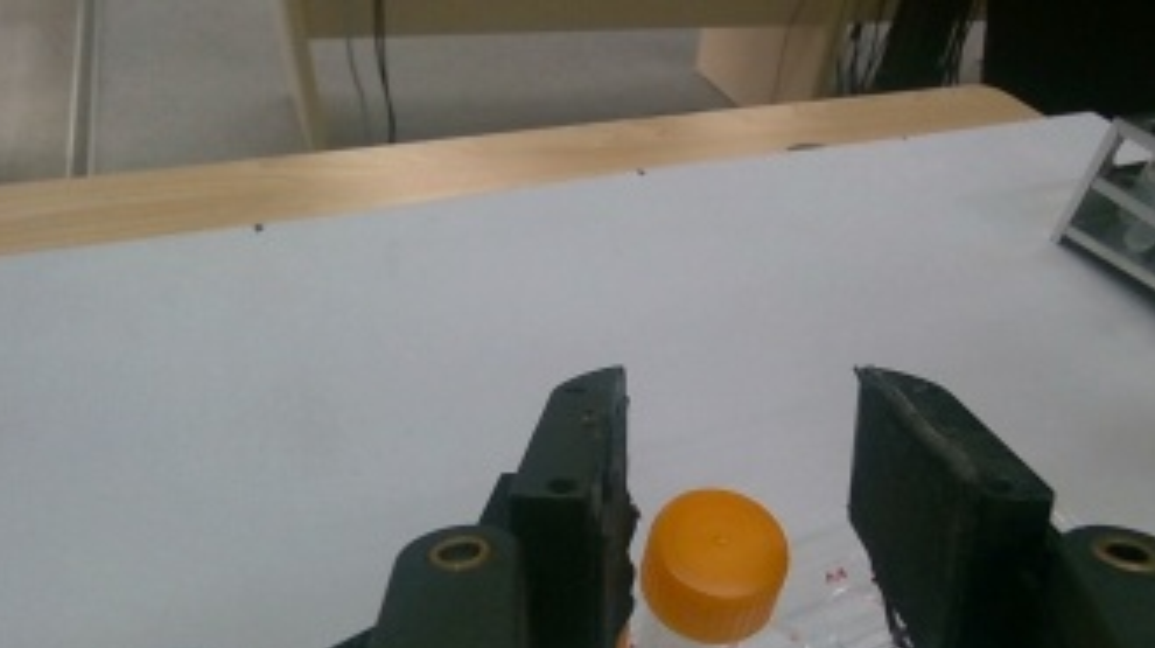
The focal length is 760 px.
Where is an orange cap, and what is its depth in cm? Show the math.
Pixel: (712, 569)
Edges: (691, 634), (738, 494)
Span in the image = √((738 - 691)² + (634 - 494)²) = 148 px
Real span ≈ 2.2 cm
Depth = focal length · real span / span in the image = 760 · 2.2 / 148 = 11.3 cm
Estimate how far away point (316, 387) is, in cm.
28.7
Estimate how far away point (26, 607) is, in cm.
21.4
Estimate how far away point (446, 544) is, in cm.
7.4
